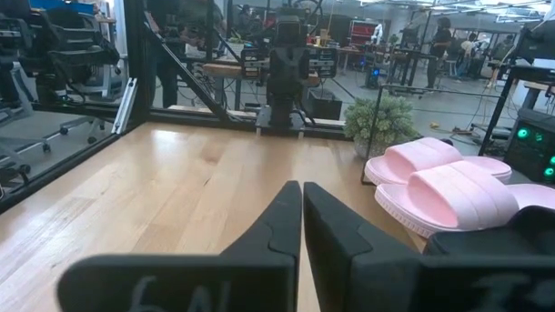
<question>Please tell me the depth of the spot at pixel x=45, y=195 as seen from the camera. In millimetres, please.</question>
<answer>425 millimetres</answer>
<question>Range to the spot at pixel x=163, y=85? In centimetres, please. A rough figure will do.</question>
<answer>77 centimetres</answer>
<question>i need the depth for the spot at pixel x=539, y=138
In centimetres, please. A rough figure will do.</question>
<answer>272 centimetres</answer>
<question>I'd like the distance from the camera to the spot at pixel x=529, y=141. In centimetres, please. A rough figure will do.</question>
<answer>282 centimetres</answer>
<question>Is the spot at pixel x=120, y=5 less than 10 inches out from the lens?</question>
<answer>no</answer>
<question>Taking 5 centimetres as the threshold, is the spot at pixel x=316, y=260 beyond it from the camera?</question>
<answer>yes</answer>
